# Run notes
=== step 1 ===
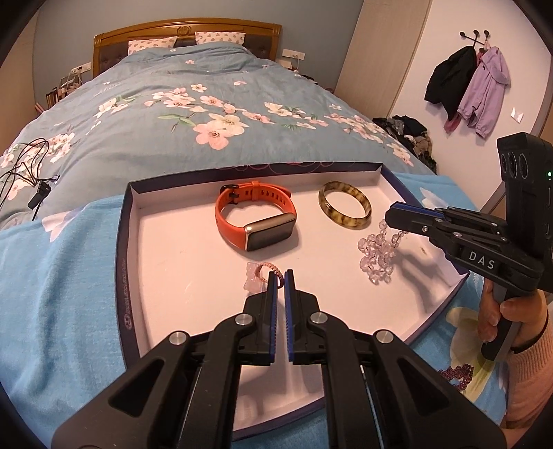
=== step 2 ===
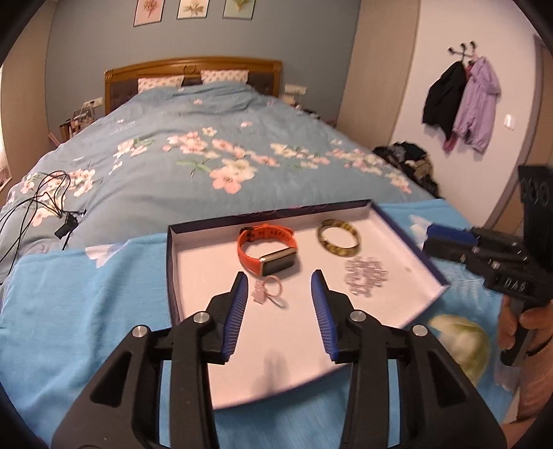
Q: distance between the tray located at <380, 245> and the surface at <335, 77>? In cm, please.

252.7

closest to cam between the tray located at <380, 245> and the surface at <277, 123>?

tray located at <380, 245>

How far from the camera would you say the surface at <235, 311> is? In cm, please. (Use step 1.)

13.0

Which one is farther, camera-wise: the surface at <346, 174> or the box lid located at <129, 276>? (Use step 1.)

surface at <346, 174>

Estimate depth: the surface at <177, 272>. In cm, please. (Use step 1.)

13.8

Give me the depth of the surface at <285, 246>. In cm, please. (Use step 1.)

17.3

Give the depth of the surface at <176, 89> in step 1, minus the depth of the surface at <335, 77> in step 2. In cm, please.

-150.3

